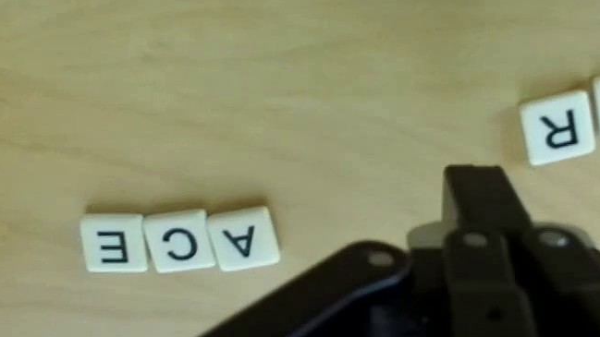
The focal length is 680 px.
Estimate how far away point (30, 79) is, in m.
0.190
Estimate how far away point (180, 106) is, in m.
0.193
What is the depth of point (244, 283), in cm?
21.8
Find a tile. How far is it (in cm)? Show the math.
Pixel: (556, 117)
Edges: (524, 135), (592, 120)
Apparent span = √((592 - 524)² + (135 - 120)²) = 70 px
Real span ≈ 1.9 cm
Distance = focal length × real span / apparent span = 680 × 1.9 / 70 = 18.5 cm
